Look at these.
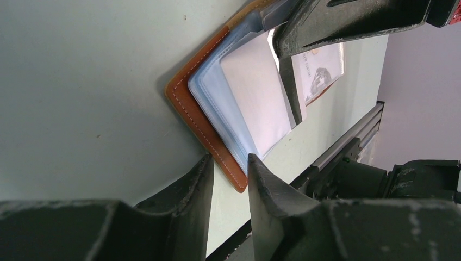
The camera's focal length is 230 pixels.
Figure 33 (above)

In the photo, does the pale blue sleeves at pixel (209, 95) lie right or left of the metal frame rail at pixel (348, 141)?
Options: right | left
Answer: left
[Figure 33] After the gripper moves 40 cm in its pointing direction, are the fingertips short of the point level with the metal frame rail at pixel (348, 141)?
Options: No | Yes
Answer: No
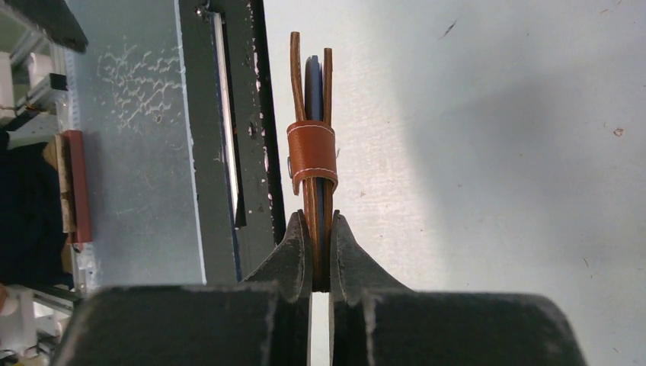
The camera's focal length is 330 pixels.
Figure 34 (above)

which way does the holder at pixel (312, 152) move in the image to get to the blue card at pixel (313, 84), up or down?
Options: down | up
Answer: up
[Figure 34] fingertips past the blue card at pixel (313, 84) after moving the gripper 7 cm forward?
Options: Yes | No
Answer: Yes
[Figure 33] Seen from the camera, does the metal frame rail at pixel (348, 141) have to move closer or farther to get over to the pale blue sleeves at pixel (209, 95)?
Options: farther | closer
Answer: closer
